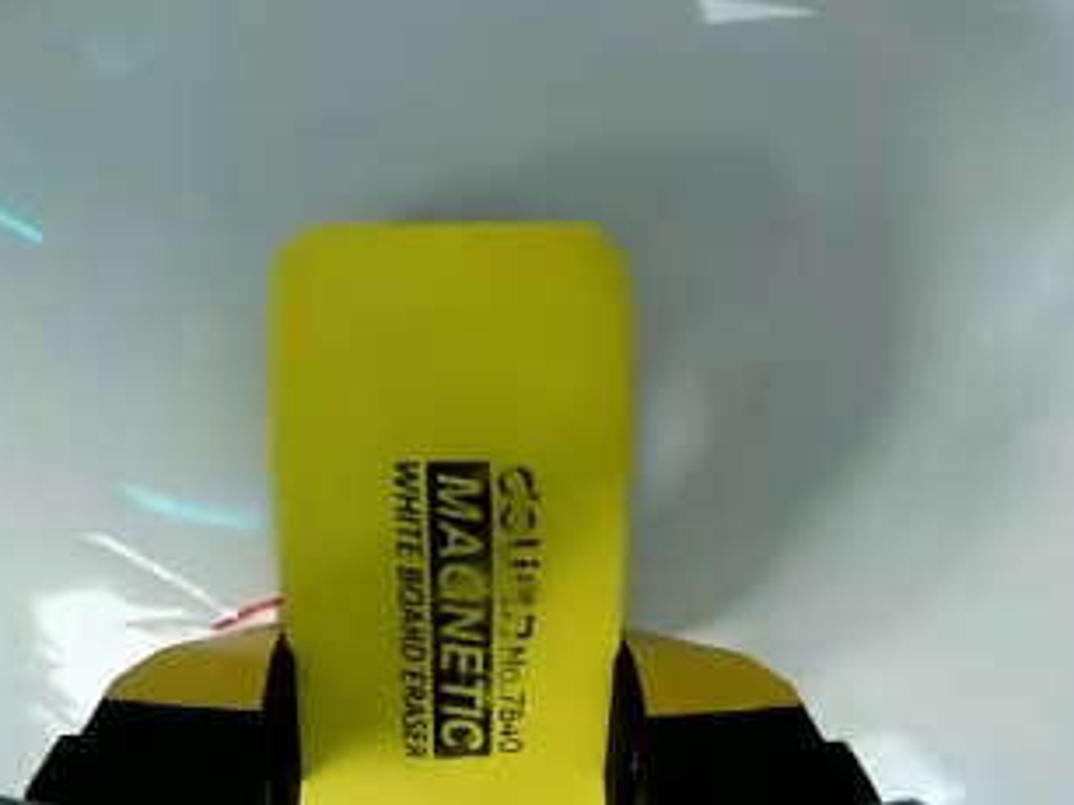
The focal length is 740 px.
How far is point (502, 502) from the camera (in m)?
0.089
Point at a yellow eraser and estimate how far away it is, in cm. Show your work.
Pixel: (446, 355)
Edges: (282, 568), (625, 560)
Apparent size = √((625 - 282)² + (568 - 560)²) = 343 px
Actual size ≈ 4.4 cm
Distance = focal length · actual size / apparent size = 740 · 4.4 / 343 = 9.5 cm
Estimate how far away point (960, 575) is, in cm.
12.5
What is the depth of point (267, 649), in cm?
8.8
